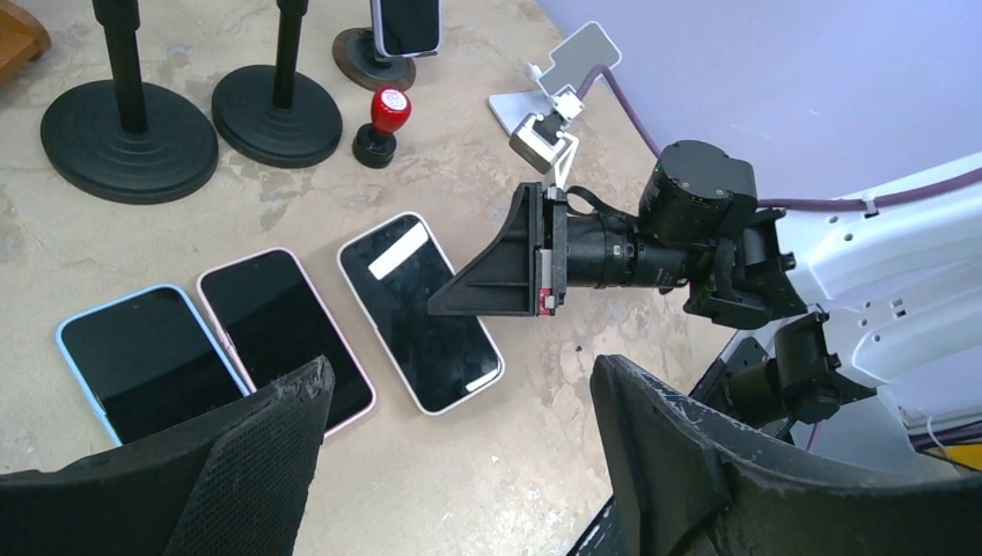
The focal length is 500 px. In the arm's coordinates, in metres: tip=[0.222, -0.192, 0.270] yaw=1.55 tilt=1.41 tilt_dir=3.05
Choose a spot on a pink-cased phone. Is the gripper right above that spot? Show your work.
Pink-cased phone: pixel (206, 304)
Where the gripper would land: (325, 497)
Error right in the picture: about -0.107 m
Error up in the picture: about 0.118 m
Picture right, in the arm's axes = (cos(yaw), sin(yaw)) = (cos(1.55), sin(1.55)) = (0.021, 1.000)
Picture up, in the arm's axes = (-sin(yaw), cos(yaw)) = (-1.000, 0.021)
Move = error right * picture right + error up * picture up = -0.107 * (0.021, 1.000) + 0.118 * (-1.000, 0.021) = (-0.120, -0.105) m
New position = tip + move = (0.222, -0.192) + (-0.120, -0.105) = (0.102, -0.297) m
Distance to move = sqrt((-0.120)^2 + (-0.105)^2) = 0.159 m
Lined up (within 0.02 m)? 0.159 >= 0.02, so no
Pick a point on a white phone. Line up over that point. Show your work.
White phone: pixel (394, 263)
Where the gripper would land: (325, 497)
Error right in the picture: about 0.022 m
Error up in the picture: about 0.192 m
Picture right, in the arm's axes = (cos(yaw), sin(yaw)) = (cos(1.55), sin(1.55)) = (0.021, 1.000)
Picture up, in the arm's axes = (-sin(yaw), cos(yaw)) = (-1.000, 0.021)
Move = error right * picture right + error up * picture up = 0.022 * (0.021, 1.000) + 0.192 * (-1.000, 0.021) = (-0.192, 0.026) m
New position = tip + move = (0.222, -0.192) + (-0.192, 0.026) = (0.030, -0.166) m
Distance to move = sqrt((-0.192)^2 + 0.026^2) = 0.194 m
Lined up to begin with (within 0.02 m)? 0.194 >= 0.02, so no
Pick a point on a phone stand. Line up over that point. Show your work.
Phone stand: pixel (127, 136)
Where the gripper would land: (325, 497)
Error right in the picture: about -0.194 m
Error up in the picture: about 0.234 m
Picture right, in the arm's axes = (cos(yaw), sin(yaw)) = (cos(1.55), sin(1.55)) = (0.021, 1.000)
Picture up, in the arm's axes = (-sin(yaw), cos(yaw)) = (-1.000, 0.021)
Move = error right * picture right + error up * picture up = -0.194 * (0.021, 1.000) + 0.234 * (-1.000, 0.021) = (-0.238, -0.189) m
New position = tip + move = (0.222, -0.192) + (-0.238, -0.189) = (-0.016, -0.381) m
Distance to move = sqrt((-0.238)^2 + (-0.189)^2) = 0.304 m
Lined up to begin with (within 0.02 m)? 0.304 >= 0.02, so no
